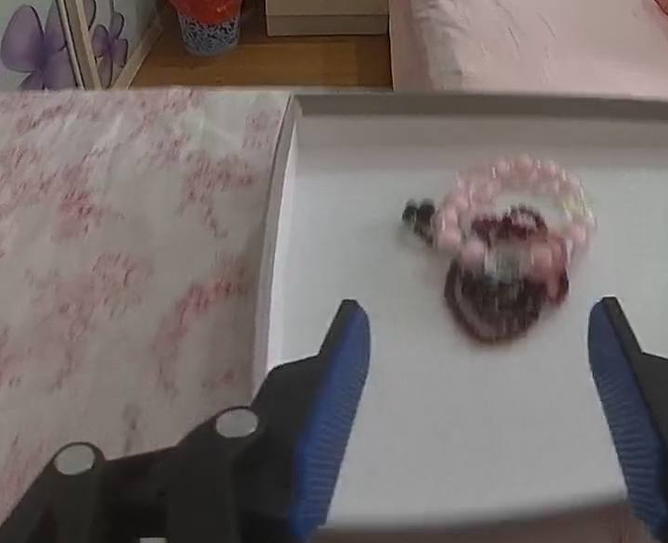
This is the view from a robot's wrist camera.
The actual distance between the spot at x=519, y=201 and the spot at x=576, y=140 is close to 65 millimeters.
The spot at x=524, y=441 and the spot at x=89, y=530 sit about 158 millimeters from each other.
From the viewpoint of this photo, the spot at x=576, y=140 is 281 millimeters away.
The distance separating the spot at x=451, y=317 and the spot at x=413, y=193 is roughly 73 millimeters.
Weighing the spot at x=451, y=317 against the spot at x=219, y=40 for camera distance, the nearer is the spot at x=451, y=317.
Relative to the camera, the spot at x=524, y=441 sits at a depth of 188 millimeters.
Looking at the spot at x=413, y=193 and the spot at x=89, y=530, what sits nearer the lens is the spot at x=89, y=530.
